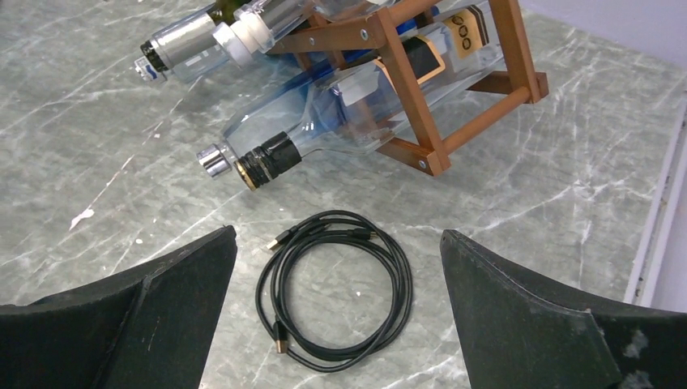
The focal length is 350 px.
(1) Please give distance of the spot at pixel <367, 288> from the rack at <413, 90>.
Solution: 0.231 m
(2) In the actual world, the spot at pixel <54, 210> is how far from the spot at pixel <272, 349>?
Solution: 0.324 m
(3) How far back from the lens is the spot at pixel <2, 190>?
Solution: 0.441 m
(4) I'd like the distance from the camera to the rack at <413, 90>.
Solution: 0.245 m
